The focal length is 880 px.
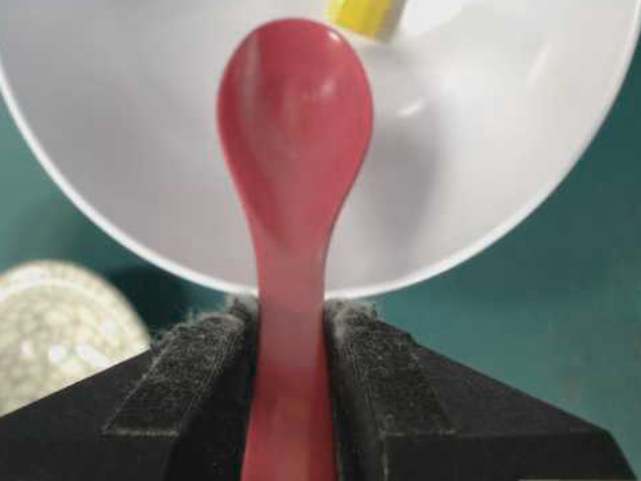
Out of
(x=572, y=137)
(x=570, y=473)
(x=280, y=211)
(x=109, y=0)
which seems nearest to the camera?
(x=570, y=473)

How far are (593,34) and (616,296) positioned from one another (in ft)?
0.305

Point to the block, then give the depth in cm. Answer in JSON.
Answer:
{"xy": [362, 6], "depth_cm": 24.6}

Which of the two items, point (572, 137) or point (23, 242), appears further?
point (23, 242)

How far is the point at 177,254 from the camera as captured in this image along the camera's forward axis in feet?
0.733

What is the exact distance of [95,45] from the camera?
23.5 centimetres

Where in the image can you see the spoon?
[294,119]

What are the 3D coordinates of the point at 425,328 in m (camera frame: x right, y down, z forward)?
(0.034, 0.028, 0.280)

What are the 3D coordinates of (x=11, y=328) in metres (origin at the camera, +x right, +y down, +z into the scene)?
(-0.098, 0.028, 0.275)

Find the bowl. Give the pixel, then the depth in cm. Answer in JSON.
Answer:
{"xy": [528, 133], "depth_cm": 22.2}

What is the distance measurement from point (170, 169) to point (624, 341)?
5.79 inches

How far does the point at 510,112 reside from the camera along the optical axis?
0.231 metres

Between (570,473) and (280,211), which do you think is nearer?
(570,473)

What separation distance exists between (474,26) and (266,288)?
4.80 inches

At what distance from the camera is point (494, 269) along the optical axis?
273 millimetres

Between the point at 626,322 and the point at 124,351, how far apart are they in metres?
0.154

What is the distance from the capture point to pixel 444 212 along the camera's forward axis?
0.748ft

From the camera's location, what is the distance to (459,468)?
81 mm

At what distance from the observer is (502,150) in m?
0.227

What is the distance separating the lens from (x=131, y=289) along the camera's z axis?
11.44 inches
